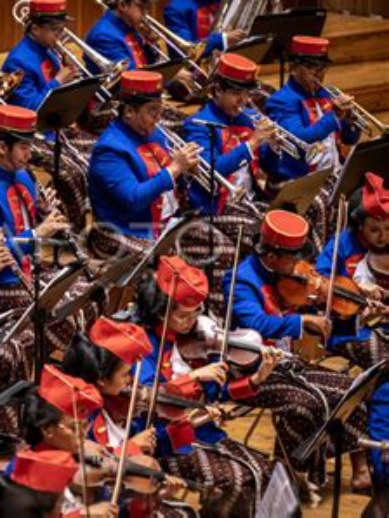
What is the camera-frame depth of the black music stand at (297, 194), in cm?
1350.3
